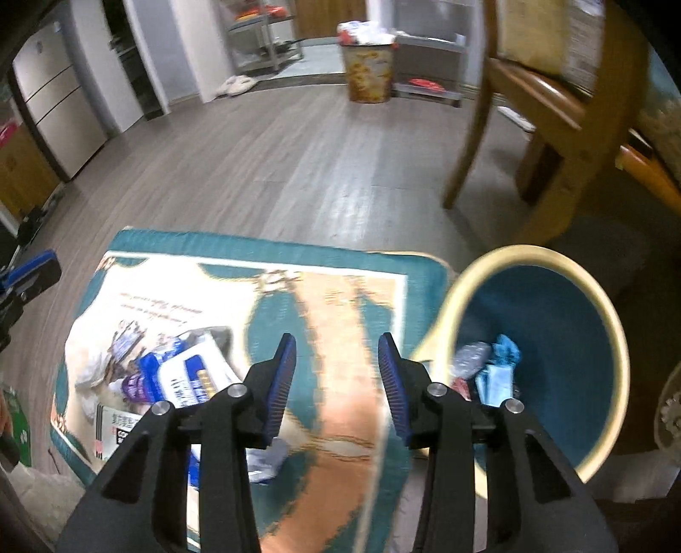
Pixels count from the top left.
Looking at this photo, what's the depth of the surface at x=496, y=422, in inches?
About 2.5 in.
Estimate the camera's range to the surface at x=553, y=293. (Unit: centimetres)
About 23.4 cm.
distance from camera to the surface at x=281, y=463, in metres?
About 0.170 m.
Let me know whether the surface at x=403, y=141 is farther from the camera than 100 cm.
No.
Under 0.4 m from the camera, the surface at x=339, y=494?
Yes.
